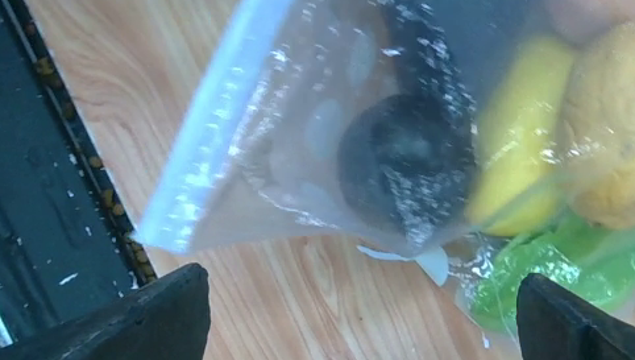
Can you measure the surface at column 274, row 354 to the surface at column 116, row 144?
As the crow flies, the surface at column 274, row 354 to the surface at column 116, row 144 is 5.2 in.
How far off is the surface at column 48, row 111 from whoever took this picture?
The estimated depth of the surface at column 48, row 111 from the camera is 11.9 in.
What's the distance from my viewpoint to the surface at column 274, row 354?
The image puts the surface at column 274, row 354 at a depth of 11.4 in.
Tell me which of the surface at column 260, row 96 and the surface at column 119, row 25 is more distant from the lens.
Between the surface at column 119, row 25 and the surface at column 260, row 96, the one that lies farther from the camera is the surface at column 119, row 25.
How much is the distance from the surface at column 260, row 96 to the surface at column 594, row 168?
A straight line from the surface at column 260, row 96 to the surface at column 594, row 168 would be 5.0 in long.
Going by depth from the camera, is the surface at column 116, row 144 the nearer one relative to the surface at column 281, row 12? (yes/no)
no
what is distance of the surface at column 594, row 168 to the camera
Relative to the camera, the surface at column 594, row 168 sits at a depth of 8.1 in.
